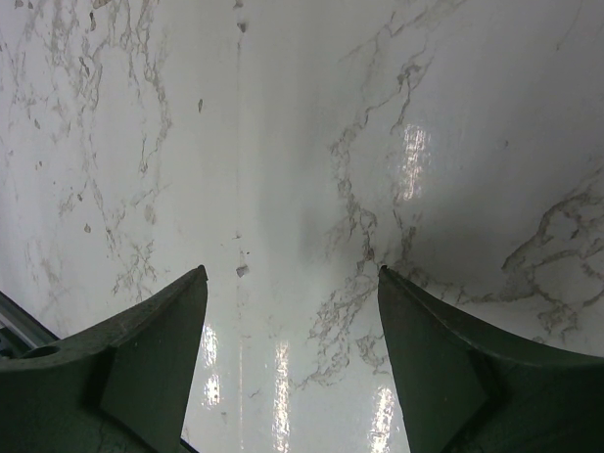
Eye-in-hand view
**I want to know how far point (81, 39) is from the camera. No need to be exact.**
approx. 25 cm

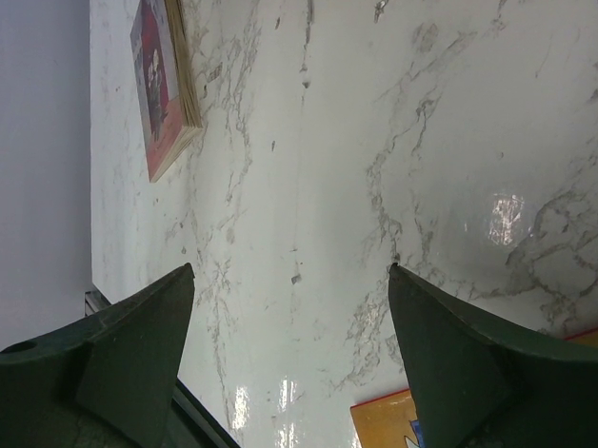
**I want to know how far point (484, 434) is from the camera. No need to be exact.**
approx. 8 cm

